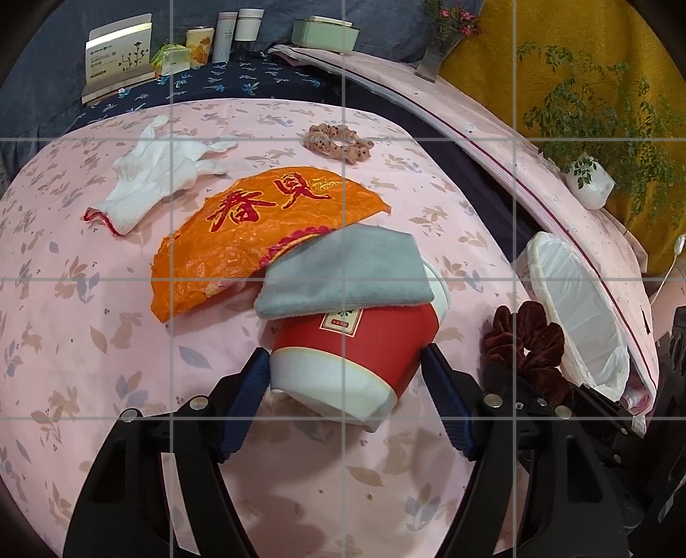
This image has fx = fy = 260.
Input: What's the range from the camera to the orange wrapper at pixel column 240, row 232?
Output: about 0.114 meters
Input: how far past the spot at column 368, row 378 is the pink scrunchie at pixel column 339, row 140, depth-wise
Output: about 0.185 meters
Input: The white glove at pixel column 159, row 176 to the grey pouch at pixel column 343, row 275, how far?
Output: about 0.162 meters
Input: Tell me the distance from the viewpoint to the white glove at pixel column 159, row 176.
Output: about 0.151 meters
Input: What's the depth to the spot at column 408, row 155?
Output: about 0.301 meters
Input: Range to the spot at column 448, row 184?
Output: about 0.283 meters
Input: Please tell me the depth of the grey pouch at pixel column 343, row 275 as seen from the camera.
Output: about 0.108 meters
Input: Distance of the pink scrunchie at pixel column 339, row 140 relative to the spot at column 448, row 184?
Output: about 0.139 meters
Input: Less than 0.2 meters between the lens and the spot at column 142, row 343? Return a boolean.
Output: true
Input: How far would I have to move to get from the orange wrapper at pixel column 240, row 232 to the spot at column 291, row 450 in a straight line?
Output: about 0.105 meters
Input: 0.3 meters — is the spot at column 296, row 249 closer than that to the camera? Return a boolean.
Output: true
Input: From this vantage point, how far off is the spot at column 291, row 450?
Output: about 0.102 meters
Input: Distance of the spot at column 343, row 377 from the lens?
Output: about 0.092 meters
